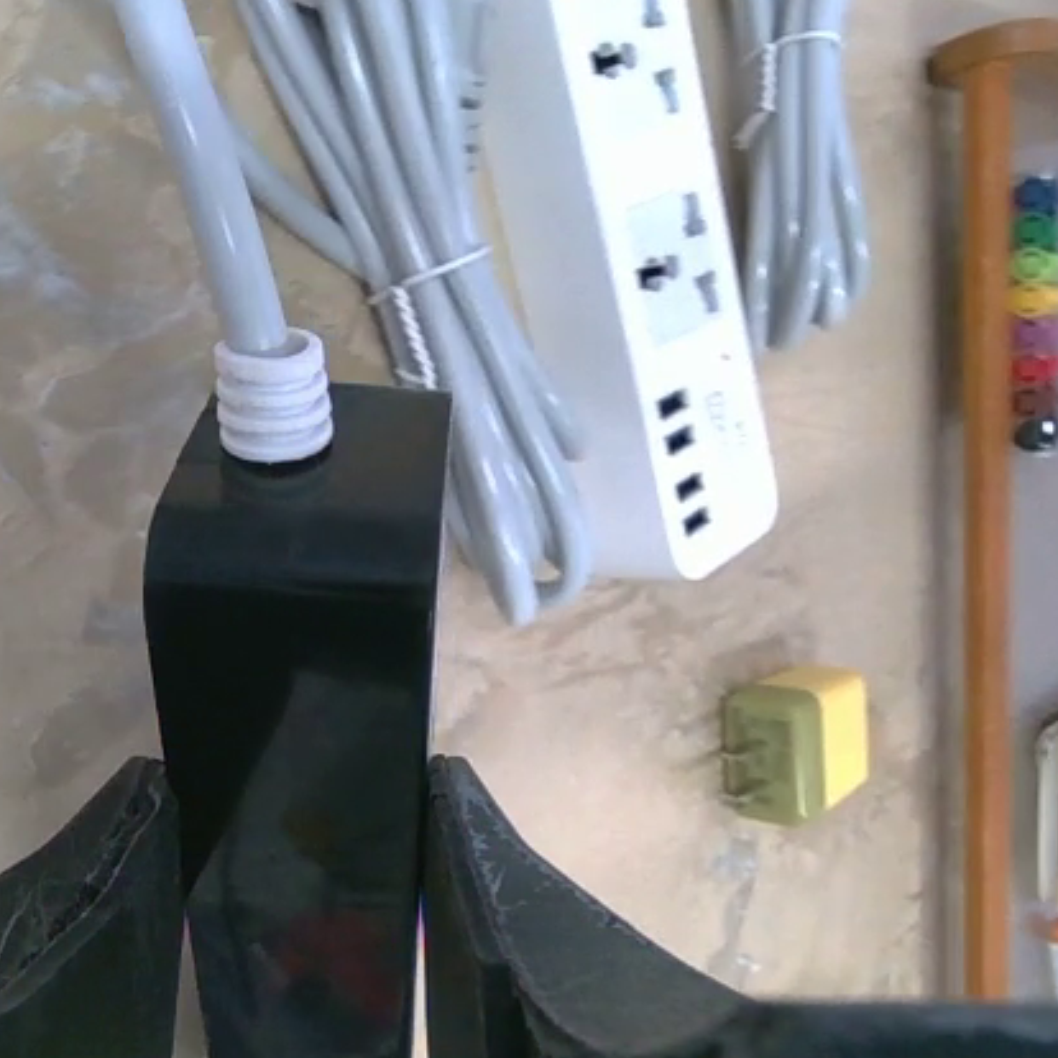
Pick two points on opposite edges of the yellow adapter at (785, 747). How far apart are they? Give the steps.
Physical size ≈ 5.0 cm
Edges: (721, 747), (870, 747)
Size in pixels = 870 − 721 = 149 px
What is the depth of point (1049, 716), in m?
0.476
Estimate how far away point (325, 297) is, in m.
0.242
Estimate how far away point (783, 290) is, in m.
0.306
